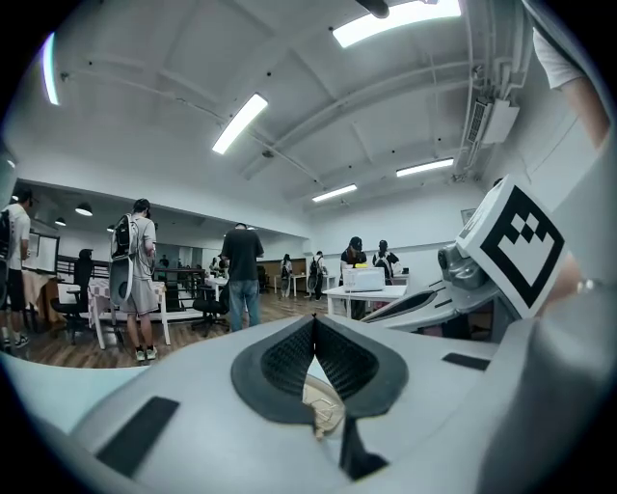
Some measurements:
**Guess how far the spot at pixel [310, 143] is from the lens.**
2.52 m

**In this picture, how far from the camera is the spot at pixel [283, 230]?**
4.24 m

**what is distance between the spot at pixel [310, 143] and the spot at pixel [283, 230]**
2.46 m

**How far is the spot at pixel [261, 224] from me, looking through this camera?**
3.65 m

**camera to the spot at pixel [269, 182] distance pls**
3.79 m

